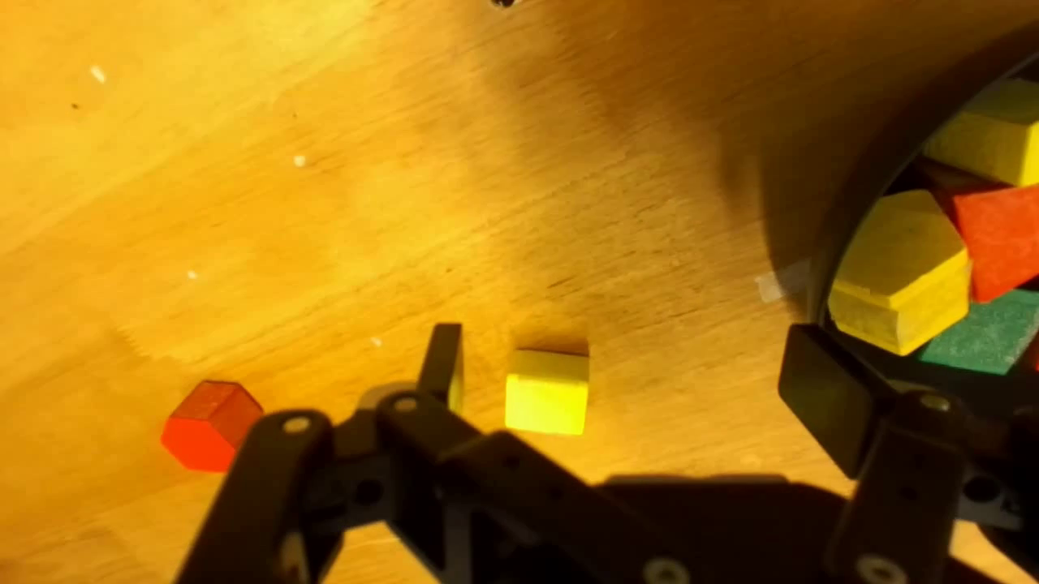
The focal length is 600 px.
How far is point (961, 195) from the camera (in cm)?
17.1
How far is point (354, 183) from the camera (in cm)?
24.1
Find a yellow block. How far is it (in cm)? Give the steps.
Location: (899, 294)
Endpoints: (833, 316), (958, 234)
Size in pixels = √((958 − 833)² + (316 − 234)²) = 149 px
Real size ≈ 4.4 cm
Depth = focal length × real size ÷ size in pixels = 600 × 4.4 ÷ 149 = 17.7 cm
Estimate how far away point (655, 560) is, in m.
0.069
